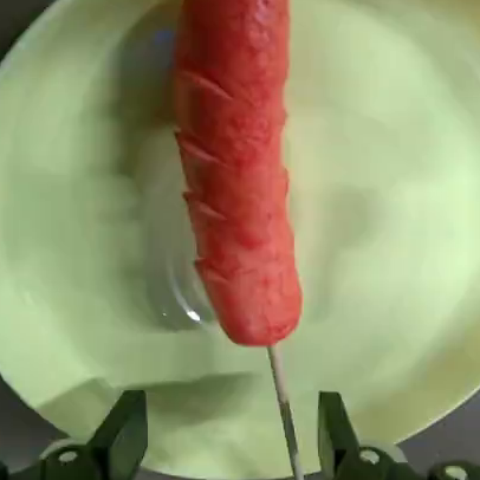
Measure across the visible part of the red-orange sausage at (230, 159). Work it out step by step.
True size ≈ 2.4 cm
Edges: (183, 162), (281, 157)
Size in the image = √((281 - 183)² + (162 - 157)²) = 98 px
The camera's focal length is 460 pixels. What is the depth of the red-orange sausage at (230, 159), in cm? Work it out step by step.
Distance = focal length × true size / size in the image = 460 × 2.4 / 98 = 11.3 cm
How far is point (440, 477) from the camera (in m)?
0.098
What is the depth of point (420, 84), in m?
0.130
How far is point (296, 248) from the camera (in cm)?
15.3
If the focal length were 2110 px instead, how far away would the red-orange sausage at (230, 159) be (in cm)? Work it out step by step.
Distance = focal length × true size / size in the image = 2110 × 2.4 / 98 = 51.7 cm
